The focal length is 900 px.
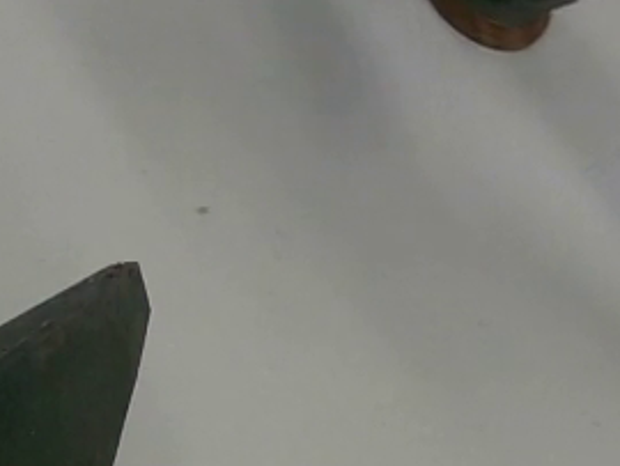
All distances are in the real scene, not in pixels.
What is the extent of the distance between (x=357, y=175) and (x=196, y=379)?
12.9 centimetres

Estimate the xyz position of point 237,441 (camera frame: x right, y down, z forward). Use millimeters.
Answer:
(-28, 83, 371)

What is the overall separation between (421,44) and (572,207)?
12.5 cm

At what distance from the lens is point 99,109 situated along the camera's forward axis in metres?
0.399

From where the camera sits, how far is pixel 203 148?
41.2cm

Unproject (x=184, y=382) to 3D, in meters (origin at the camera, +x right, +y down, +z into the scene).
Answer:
(-0.049, 0.059, 0.371)

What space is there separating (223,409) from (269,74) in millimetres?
164

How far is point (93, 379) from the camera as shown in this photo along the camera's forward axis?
13.2cm

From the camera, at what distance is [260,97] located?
1.425 feet

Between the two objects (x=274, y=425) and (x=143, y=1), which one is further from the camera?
(x=143, y=1)

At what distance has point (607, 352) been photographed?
0.466 metres

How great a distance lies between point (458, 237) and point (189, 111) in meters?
0.147

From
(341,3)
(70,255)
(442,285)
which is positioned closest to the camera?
(70,255)

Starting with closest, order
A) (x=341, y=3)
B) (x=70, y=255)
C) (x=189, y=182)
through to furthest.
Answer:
(x=70, y=255) → (x=189, y=182) → (x=341, y=3)

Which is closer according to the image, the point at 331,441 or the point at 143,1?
the point at 331,441

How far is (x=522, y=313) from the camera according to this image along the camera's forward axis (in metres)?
0.452

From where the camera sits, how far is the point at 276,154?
427mm

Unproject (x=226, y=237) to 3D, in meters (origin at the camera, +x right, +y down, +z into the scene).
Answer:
(-0.036, 0.001, 0.401)

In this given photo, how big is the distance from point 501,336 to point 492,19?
0.612ft

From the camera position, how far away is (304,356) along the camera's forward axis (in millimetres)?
395

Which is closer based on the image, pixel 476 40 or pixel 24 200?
pixel 24 200

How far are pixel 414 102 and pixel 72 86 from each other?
175mm

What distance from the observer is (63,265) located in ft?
1.209
